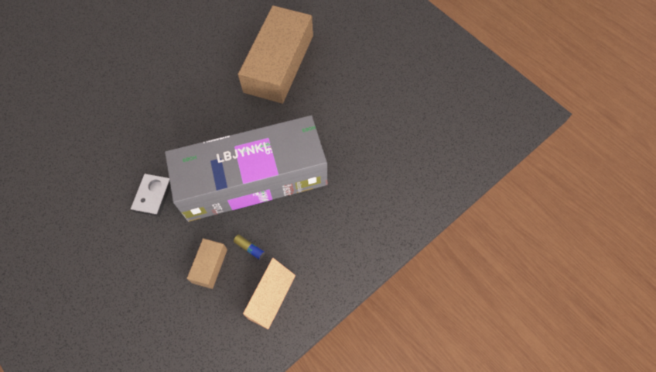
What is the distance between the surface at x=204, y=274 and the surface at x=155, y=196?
164 millimeters
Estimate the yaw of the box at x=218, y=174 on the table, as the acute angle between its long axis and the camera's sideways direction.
16°
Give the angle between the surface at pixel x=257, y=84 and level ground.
90°
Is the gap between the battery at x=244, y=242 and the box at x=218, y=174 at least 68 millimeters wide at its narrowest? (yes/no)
no
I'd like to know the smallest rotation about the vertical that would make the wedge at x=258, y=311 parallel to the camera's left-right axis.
65°
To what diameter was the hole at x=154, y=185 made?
22 millimeters
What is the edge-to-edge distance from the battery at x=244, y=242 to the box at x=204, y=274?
14 millimeters
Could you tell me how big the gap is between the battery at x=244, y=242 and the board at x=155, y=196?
131 millimeters
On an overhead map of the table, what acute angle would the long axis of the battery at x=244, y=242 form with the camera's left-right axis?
34°
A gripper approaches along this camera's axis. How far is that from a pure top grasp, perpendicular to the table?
25°
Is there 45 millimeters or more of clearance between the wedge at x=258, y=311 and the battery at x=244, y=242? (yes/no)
no
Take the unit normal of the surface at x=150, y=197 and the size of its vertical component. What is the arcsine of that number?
90°
